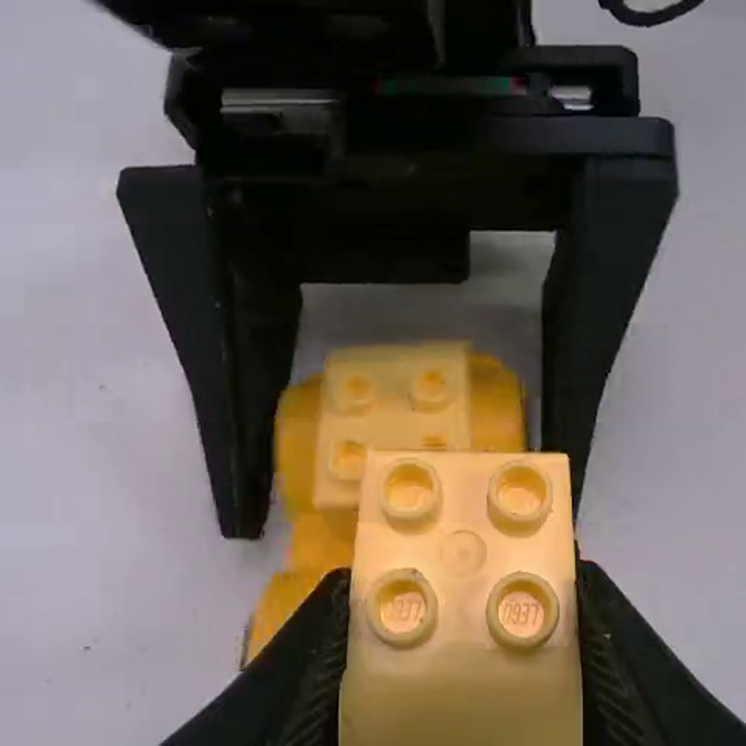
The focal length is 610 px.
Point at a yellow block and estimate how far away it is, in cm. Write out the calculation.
Location: (463, 690)
Edge pixels: (352, 591), (575, 591)
Size in pixels = 575 − 352 = 223 px
Physical size ≈ 3.1 cm
Distance from the camera = focal length × physical size ÷ size in pixels = 610 × 3.1 ÷ 223 = 8.5 cm
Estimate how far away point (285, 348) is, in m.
0.160
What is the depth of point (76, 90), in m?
0.272
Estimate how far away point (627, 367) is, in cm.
17.9
